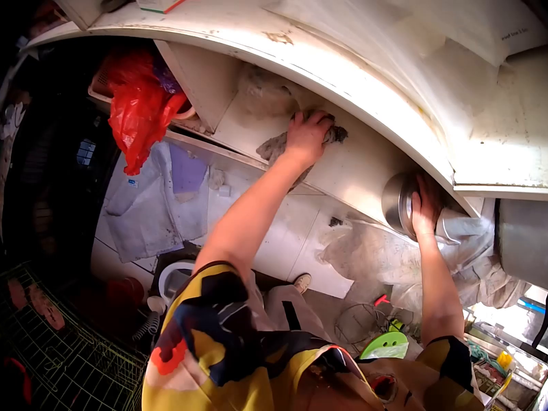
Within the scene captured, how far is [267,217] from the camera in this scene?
1.078ft

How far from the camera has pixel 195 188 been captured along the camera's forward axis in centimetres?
112.9

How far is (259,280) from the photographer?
1241 millimetres

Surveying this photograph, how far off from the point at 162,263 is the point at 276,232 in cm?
73.6

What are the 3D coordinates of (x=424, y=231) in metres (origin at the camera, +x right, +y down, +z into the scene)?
(0.355, 0.057, 0.402)

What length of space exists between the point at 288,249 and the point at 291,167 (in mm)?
933

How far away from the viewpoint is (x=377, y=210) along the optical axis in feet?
1.77

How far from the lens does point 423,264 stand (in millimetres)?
365

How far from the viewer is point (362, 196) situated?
0.53m

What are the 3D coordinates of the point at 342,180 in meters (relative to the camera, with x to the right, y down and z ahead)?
(0.177, -0.065, 0.526)

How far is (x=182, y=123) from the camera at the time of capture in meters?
0.47

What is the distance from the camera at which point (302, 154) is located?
0.38 meters

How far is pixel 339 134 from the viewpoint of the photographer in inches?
16.48

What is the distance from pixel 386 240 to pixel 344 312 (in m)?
0.92

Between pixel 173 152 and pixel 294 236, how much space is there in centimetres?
86.7

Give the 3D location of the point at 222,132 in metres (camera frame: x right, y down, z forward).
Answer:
(-0.127, -0.177, 0.480)

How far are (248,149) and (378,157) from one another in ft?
1.15
